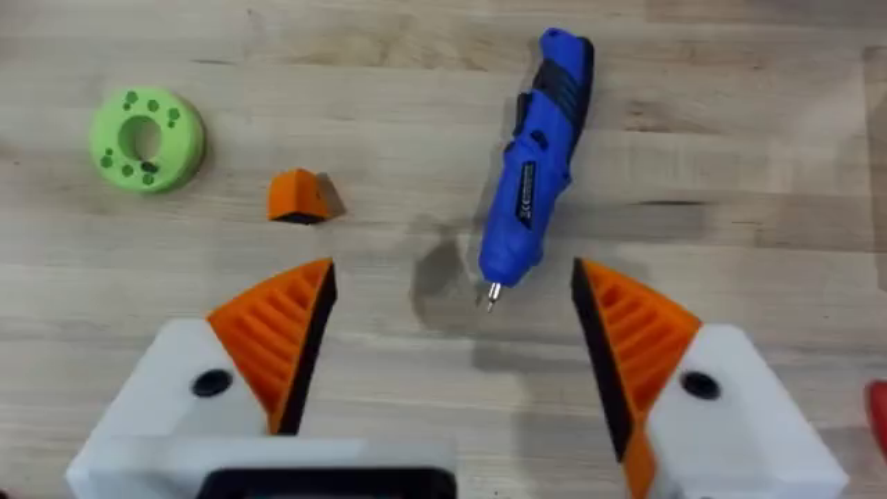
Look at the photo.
Edge to edge, how wide is the blue screwdriver? Use mm. Answer: 53 millimeters
The blue screwdriver length? Use mm. Answer: 201 millimeters
Now find how far the loose orange wedge @ [300, 197] is from the blue screwdriver @ [534, 153]. Use mm. Answer: 177 millimeters
Checking: how far is the blue screwdriver from my camera right now? Use mm. Answer: 386 millimeters
